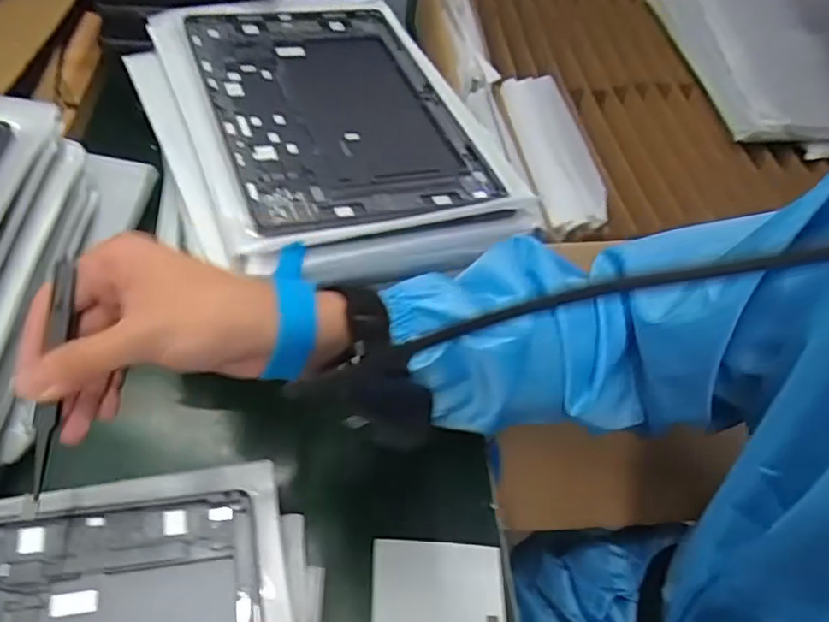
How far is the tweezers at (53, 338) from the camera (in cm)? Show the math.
Edge pixels: (68, 259), (38, 502)
Real size parallel to the image plane ≈ 11.4 cm
Size in pixels = sqrt((68 - 38)^2 + (502 - 259)^2) = 245 px
Focal length ≈ 620 px
Distance from the camera = focal length * real size / size in pixels = 620 * 11.4 / 245 = 28.8 cm
